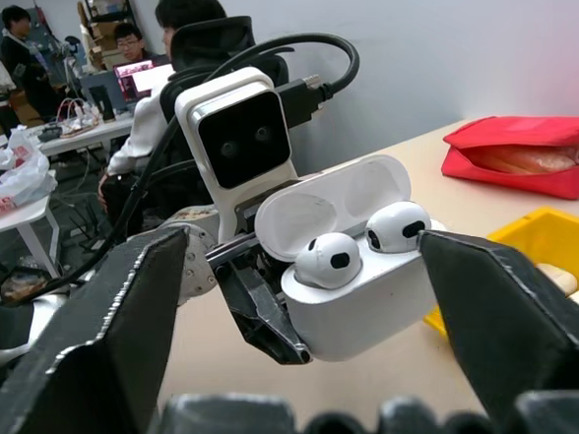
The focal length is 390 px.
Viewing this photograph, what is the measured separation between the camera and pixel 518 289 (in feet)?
0.22

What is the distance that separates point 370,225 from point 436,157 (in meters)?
0.64

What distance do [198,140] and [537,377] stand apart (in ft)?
0.49

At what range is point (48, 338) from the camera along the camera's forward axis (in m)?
0.06

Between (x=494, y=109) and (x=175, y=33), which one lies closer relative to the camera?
(x=494, y=109)

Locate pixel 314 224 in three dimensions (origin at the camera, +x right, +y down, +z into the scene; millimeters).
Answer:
(10, 3, 155)

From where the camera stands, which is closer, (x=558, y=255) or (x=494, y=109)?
(x=558, y=255)

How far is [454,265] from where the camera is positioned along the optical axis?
88mm

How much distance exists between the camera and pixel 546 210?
38.3 cm

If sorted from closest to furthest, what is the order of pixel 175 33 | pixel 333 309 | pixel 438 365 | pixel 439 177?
pixel 333 309, pixel 438 365, pixel 439 177, pixel 175 33

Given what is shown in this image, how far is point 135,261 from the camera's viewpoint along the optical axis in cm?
7.1

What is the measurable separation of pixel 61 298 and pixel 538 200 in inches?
22.86

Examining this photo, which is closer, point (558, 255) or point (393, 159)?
point (393, 159)

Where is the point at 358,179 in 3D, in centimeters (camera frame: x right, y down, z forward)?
(2.9, -1.5, 16.1)

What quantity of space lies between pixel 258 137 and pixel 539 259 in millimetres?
348

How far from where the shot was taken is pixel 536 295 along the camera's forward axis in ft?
0.21

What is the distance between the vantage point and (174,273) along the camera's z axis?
8.7 cm

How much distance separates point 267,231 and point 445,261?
75 mm

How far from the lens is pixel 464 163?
2.028ft

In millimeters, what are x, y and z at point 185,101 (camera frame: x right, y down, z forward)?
(-48, -53, 178)

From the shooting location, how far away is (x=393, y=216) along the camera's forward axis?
0.426ft

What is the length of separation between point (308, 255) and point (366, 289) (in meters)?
0.02

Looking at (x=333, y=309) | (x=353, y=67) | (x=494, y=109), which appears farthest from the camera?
(x=494, y=109)
